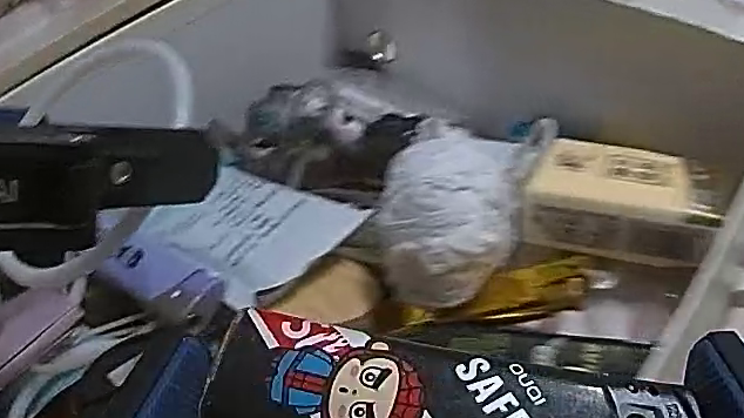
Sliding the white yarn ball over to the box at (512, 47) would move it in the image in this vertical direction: up.
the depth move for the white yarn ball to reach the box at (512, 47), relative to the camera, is farther
